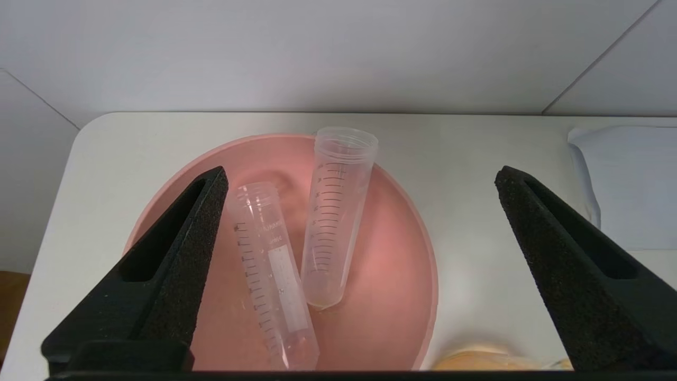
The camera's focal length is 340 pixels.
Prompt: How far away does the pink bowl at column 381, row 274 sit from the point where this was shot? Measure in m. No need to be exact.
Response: 0.20 m.

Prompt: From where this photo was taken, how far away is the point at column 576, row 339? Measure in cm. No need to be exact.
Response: 8 cm.

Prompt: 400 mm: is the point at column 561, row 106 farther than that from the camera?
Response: No.

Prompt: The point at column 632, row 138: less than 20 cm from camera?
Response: No.

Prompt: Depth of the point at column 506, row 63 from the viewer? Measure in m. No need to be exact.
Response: 0.24 m.

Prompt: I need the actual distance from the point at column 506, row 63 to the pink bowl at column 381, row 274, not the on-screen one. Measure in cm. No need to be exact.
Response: 17 cm.

